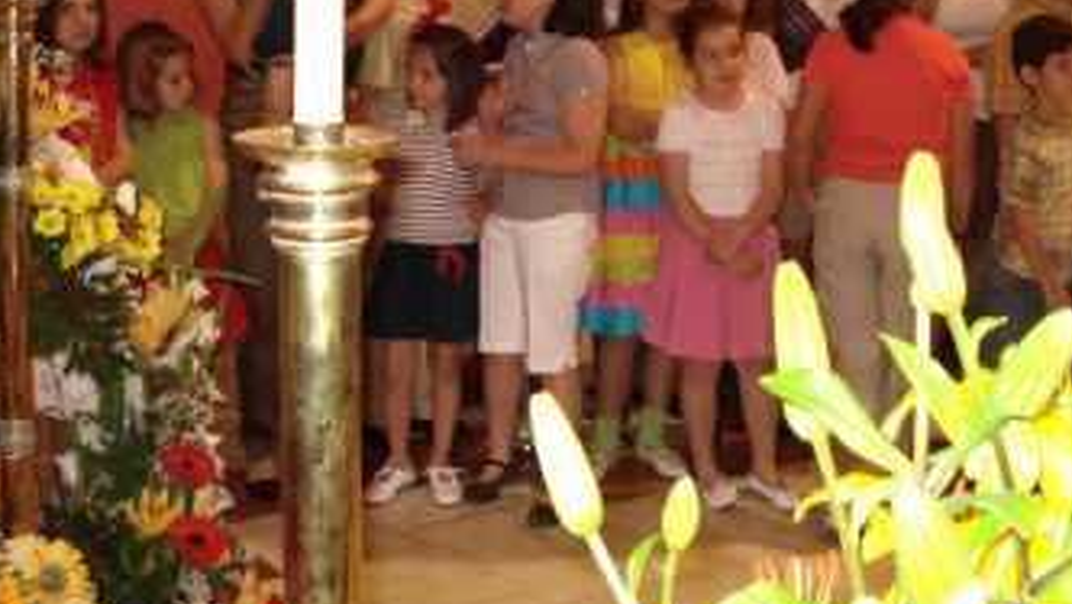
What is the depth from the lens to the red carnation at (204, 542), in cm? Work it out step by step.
Edge pixels: (169, 539), (233, 540)
True size across the line of sight ~ 7.4 cm
Apparent size = sqrt((233 - 169)**2 + (540 - 539)**2) = 64 px
Focal length ~ 1970 px
Distance from the camera = focal length * true size / apparent size = 1970 * 7.4 / 64 = 227.8 cm
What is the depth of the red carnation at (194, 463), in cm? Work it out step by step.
Edge pixels: (162, 463), (219, 463)
True size across the line of sight ~ 6.7 cm
Apparent size = 219 - 162 = 57 px
Distance from the camera = focal length * true size / apparent size = 1970 * 6.7 / 57 = 231.6 cm
